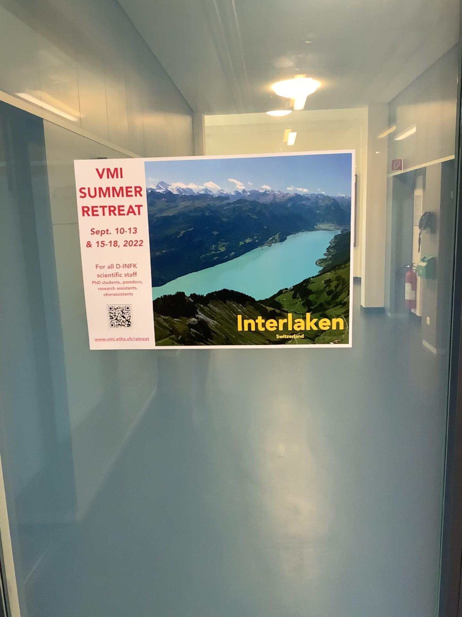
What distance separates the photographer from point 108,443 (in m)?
3.28

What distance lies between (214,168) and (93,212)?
0.20 meters

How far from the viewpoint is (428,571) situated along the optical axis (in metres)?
2.37

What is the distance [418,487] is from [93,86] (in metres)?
3.10

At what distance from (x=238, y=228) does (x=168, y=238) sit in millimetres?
109

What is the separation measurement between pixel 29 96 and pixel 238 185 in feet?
6.35

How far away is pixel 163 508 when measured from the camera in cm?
288

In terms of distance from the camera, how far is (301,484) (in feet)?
10.2

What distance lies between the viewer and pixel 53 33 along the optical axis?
8.40ft

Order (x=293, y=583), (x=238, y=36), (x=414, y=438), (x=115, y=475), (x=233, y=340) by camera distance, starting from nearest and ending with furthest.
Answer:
(x=233, y=340), (x=293, y=583), (x=115, y=475), (x=414, y=438), (x=238, y=36)

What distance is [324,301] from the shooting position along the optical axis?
2.61ft

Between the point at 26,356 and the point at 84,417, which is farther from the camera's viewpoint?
the point at 84,417

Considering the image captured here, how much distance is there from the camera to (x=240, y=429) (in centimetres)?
392

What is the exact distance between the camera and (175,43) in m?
4.57

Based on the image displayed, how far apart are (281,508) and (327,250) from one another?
2412 millimetres

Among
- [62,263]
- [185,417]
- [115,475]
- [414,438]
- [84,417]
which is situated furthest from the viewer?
[185,417]

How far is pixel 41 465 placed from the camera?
108 inches

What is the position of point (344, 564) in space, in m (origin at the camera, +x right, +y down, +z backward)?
(0.53, 1.22, -2.39)

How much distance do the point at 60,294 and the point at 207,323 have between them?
1939mm

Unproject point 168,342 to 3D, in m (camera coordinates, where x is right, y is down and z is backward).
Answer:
(-0.10, 0.07, -0.82)

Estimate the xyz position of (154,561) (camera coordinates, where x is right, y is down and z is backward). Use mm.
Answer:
(-361, 1234, -2439)

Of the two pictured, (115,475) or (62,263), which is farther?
(115,475)

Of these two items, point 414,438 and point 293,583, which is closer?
point 293,583
